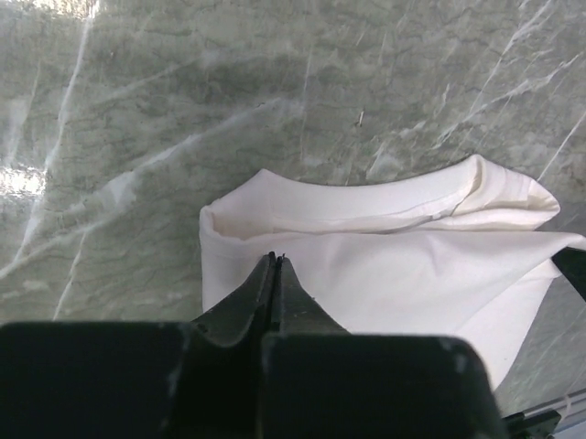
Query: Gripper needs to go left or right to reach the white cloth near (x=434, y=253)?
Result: right
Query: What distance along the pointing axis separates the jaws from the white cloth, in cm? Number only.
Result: 4.2
